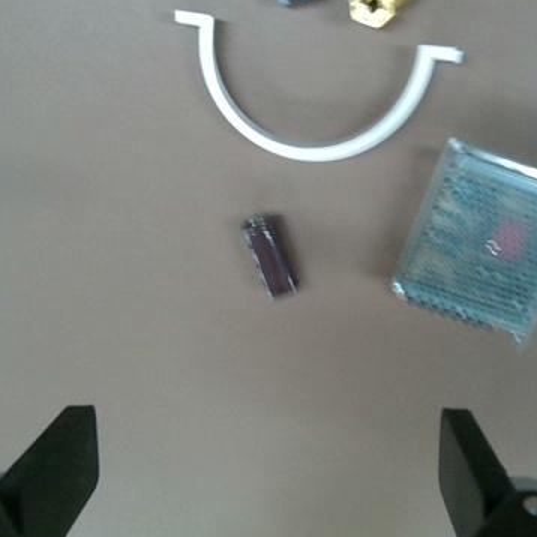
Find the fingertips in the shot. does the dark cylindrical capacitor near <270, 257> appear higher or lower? higher
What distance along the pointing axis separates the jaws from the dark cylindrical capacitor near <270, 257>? 11.5 in
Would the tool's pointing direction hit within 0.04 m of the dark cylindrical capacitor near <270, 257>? yep
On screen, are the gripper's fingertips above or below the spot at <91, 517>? above
